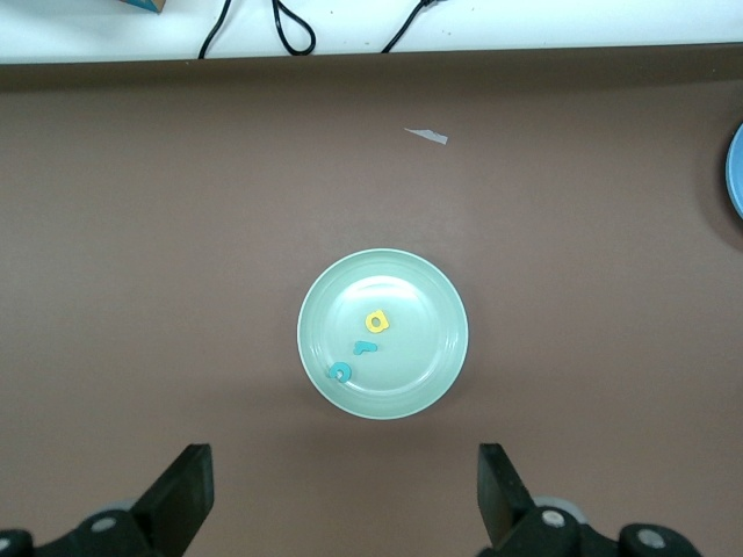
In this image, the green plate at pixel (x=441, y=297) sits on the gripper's right.
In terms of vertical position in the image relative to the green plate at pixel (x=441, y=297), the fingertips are further down.
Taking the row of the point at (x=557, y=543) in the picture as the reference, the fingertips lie above it.
